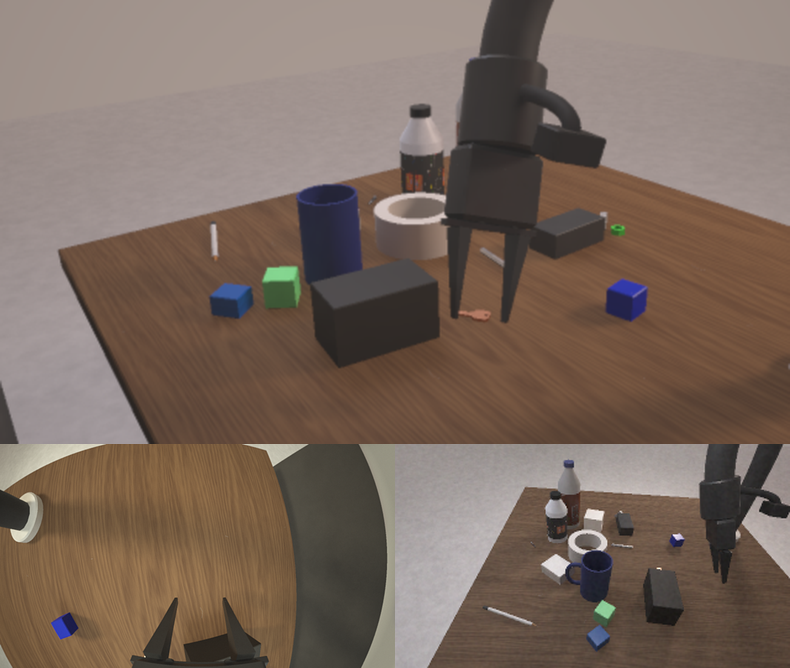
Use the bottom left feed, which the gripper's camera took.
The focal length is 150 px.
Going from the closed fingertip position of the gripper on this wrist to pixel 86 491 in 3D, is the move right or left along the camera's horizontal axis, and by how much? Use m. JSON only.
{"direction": "left", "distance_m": 0.181}

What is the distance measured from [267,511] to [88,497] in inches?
12.97

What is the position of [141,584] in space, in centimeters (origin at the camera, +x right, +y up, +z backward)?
(-8.2, -4.2, -20.4)

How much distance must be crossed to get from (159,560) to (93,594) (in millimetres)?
118

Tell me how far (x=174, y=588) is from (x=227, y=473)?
0.22m

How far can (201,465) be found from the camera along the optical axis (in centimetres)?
23.3

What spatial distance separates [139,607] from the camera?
7.95 inches

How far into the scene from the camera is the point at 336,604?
0.868ft

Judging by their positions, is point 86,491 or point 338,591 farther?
point 338,591

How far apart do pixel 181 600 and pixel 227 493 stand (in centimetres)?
19.7

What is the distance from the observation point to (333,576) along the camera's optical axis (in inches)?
10.83

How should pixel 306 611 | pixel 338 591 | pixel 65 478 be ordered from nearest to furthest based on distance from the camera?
pixel 65 478 < pixel 338 591 < pixel 306 611

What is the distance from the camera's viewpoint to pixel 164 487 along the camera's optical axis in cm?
21.5

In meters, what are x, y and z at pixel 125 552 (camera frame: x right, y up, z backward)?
(-0.104, 0.006, -0.198)

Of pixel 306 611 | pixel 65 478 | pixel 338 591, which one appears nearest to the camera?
pixel 65 478

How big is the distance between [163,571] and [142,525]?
0.07 meters

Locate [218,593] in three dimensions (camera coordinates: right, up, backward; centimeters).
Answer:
(3.6, -6.2, -23.9)

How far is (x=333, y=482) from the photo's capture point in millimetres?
222

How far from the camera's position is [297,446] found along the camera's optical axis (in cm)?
143.6

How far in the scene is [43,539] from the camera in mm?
151

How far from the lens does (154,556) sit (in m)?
0.21

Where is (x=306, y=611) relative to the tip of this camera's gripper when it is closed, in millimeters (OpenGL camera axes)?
(354, -133, -218)

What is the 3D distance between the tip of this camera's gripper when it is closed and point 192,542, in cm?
10.1

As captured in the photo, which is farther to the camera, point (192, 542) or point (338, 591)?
point (338, 591)

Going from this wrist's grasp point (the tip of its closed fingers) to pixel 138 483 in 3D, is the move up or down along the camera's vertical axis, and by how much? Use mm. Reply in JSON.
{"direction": "up", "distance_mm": 161}

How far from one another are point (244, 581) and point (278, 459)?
1705 mm
